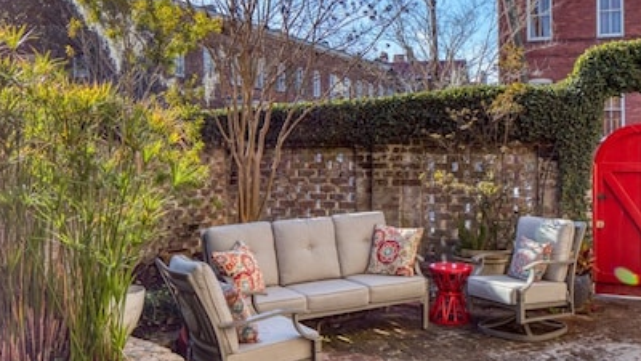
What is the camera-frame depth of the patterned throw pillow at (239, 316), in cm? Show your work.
Opposite edges: (231, 281), (251, 343)
Actual size parallel to the image plane ~ 40.1 cm
Apparent size = sqrt((251 - 231)**2 + (343 - 281)**2) = 65 px
Focal length ~ 630 px
Distance = focal length * actual size / apparent size = 630 * 40.1 / 65 = 388.7 cm
